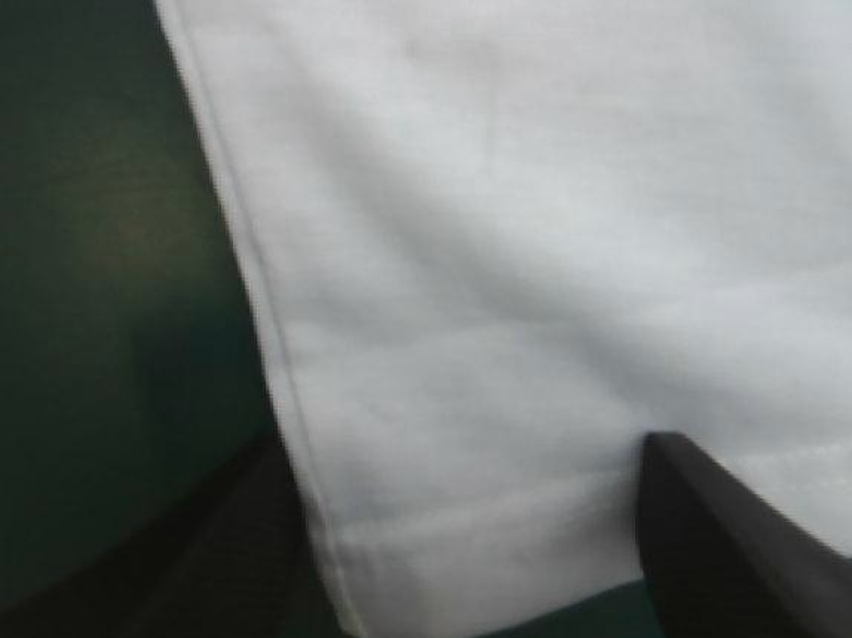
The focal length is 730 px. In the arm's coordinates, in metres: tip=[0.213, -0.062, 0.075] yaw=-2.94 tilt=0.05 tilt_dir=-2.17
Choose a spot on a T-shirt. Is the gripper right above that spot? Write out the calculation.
T-shirt: at (595, 196)
Spot straight below the gripper: (478, 483)
Error right in the image ≈ 0.019 m
Error up in the image ≈ 0.046 m
Image right, in the arm's axes = (cos(yaw), sin(yaw)) = (cos(-2.94), sin(-2.94)) = (-0.980, -0.200)
Image up, in the arm's axes = (-sin(yaw), cos(yaw)) = (0.200, -0.980)
Move = error right × image right + error up × image up = 0.019 × (-0.980, -0.200) + 0.046 × (0.200, -0.980) = (-0.009, -0.049) m
New position = tip + move = (0.213, -0.062) + (-0.009, -0.049) = (0.204, -0.111) m
Length of the move = √((-0.009)² + (-0.049)²) = 0.050 m
Lined up (within 0.02 m)? 0.050 ≥ 0.02, so no
